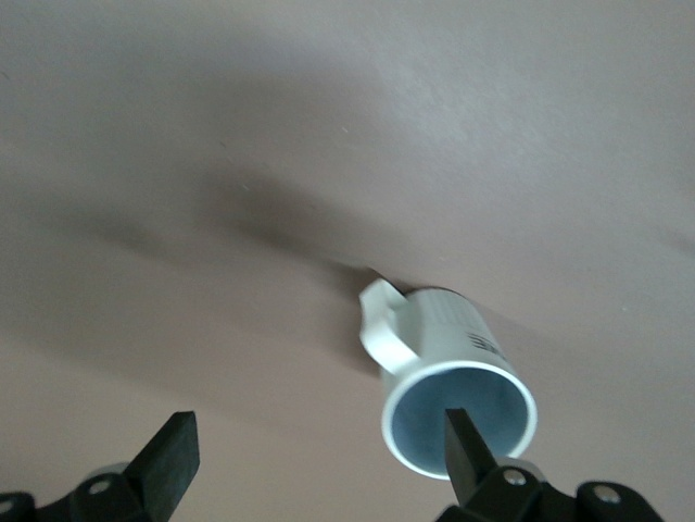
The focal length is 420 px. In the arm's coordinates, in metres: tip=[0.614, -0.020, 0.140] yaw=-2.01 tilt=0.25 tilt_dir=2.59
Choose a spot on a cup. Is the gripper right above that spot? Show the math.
Cup: at (452, 397)
Where the gripper would land: (338, 276)
Gap right in the picture ≈ 0.079 m
Gap up in the picture ≈ -0.080 m
Picture right, in the arm's axes = (cos(yaw), sin(yaw)) = (cos(-2.01), sin(-2.01)) = (-0.425, -0.905)
Picture up, in the arm's axes = (-sin(yaw), cos(yaw)) = (0.905, -0.425)
Move = gap right · picture right + gap up · picture up = 0.079 · (-0.425, -0.905) + (-0.080) · (0.905, -0.425) = (-0.106, -0.037) m
New position = tip + move = (0.614, -0.020) + (-0.106, -0.037) = (0.508, -0.057) m
Distance to move = √((-0.106)² + (-0.037)²) = 0.112 m
Lined up (within 0.02 m)? 0.112 ≥ 0.02, so no
